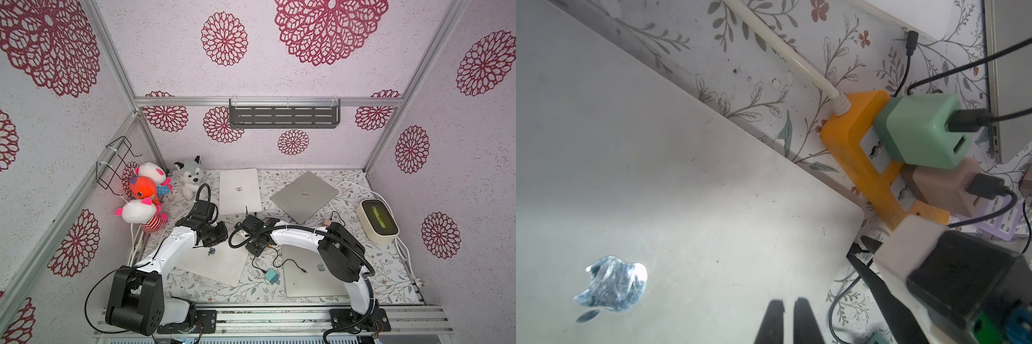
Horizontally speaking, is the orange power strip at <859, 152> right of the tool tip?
Yes.
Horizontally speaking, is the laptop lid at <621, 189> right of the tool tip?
No.
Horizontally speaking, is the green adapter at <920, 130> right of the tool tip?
Yes.
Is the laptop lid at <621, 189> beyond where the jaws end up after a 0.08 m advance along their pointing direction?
No.
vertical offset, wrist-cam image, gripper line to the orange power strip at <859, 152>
0.029 m up.
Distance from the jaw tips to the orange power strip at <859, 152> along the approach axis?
0.094 m.
